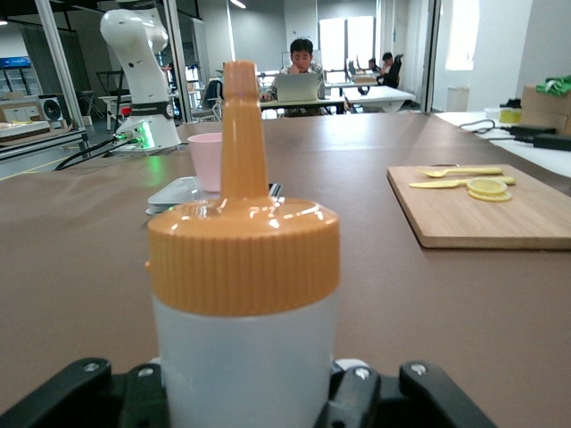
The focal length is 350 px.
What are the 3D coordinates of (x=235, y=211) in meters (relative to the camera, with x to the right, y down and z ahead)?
(-0.012, -0.001, 0.083)

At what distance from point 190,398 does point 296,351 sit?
0.029 metres

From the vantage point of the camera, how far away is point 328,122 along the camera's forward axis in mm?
1455

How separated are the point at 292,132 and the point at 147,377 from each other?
1.233 m

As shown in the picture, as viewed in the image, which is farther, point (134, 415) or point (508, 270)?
point (508, 270)

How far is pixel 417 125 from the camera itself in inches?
50.05

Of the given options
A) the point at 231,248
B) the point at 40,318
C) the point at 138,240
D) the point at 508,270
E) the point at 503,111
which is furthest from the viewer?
the point at 503,111

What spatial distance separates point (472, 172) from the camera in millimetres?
624

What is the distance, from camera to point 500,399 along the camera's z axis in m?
0.225

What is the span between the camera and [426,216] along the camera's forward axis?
18.46 inches

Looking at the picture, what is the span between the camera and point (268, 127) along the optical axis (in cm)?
144.0

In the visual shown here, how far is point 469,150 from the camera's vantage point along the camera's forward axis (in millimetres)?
872

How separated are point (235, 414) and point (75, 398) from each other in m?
0.045

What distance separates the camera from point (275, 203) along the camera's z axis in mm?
90

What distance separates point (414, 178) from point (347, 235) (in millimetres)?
237

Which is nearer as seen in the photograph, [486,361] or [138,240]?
[486,361]

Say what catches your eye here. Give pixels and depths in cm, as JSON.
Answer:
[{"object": "scale", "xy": [179, 195], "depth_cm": 55.0}, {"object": "cup", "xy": [206, 160], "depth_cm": 52.0}]

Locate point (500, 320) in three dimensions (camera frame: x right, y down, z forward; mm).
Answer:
(183, 90, 294)
